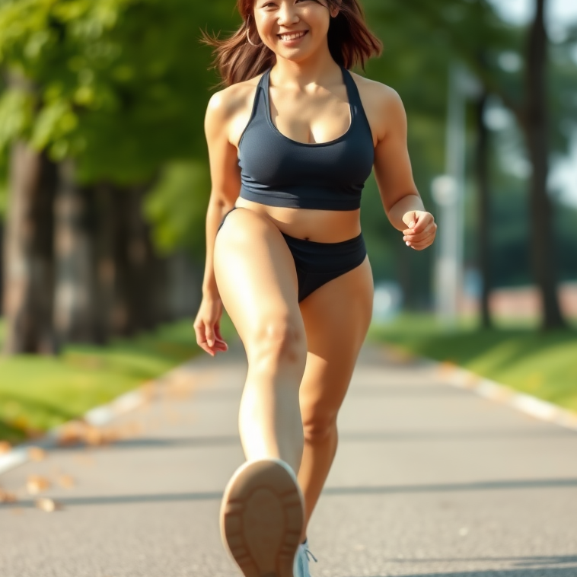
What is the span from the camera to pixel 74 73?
57.4 ft

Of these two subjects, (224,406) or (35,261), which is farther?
(35,261)

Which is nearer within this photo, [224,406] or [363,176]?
[363,176]

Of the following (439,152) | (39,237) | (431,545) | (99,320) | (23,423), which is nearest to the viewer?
(431,545)

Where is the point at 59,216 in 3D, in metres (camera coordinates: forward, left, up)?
(26.05, 4.32, 1.36)

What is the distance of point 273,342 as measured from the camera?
12.9ft

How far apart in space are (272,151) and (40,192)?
16.3 metres

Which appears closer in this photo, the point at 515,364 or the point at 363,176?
the point at 363,176

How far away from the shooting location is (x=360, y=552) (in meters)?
6.22

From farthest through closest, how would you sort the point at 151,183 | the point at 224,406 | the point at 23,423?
the point at 151,183 > the point at 224,406 > the point at 23,423

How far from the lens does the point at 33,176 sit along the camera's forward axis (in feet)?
65.6

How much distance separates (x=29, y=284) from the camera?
800 inches

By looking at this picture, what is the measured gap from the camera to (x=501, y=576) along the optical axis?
5.56 meters

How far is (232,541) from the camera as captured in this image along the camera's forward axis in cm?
351

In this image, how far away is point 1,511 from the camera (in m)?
7.56

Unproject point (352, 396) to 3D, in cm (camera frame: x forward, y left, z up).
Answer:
(1680, -77, -132)

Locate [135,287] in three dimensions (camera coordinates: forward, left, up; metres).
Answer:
(34.19, 3.78, 0.03)

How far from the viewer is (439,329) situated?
44.7 m

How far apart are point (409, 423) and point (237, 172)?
8.87m

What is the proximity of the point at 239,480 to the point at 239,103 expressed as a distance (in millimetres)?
1408

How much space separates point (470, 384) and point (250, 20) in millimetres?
16161

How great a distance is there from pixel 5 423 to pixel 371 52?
7653 mm

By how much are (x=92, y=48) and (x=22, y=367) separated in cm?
427
